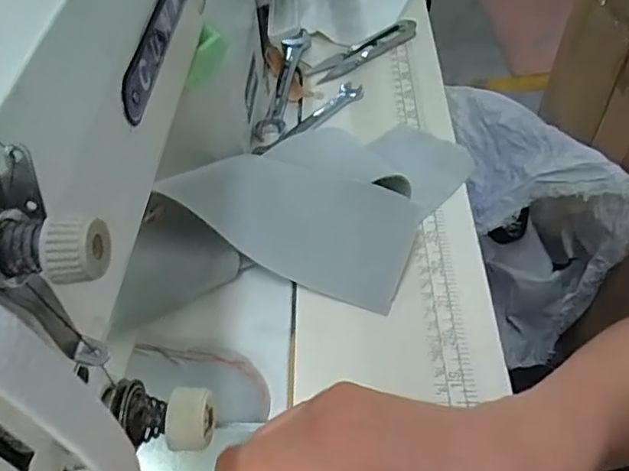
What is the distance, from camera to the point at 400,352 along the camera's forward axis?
1.064 ft

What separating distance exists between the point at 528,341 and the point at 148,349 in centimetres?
84.2

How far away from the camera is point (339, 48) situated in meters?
0.508

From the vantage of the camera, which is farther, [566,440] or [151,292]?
[151,292]

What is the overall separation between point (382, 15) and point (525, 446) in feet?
1.386

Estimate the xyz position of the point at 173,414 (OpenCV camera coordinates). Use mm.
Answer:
(-45, 58, 180)

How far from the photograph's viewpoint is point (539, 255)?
1.019m

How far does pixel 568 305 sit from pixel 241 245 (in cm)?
73.4

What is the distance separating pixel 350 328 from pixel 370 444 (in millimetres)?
133

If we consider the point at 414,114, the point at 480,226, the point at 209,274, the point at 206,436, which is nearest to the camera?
the point at 206,436

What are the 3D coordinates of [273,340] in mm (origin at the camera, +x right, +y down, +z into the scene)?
(-25, 64, 341)

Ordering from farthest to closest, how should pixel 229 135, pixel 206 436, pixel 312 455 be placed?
pixel 229 135, pixel 312 455, pixel 206 436

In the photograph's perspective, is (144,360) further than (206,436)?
Yes

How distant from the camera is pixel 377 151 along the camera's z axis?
0.402 m

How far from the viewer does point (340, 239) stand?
1.219ft

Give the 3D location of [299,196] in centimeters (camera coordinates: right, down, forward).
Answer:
(-1.0, -2.6, 37.7)

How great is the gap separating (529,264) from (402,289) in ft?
2.443

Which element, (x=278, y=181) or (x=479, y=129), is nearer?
(x=278, y=181)

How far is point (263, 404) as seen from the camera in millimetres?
308

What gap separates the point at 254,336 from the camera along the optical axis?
0.343 m

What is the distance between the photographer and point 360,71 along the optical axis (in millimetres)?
483

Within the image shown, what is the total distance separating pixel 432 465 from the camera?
203mm

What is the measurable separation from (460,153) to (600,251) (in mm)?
533
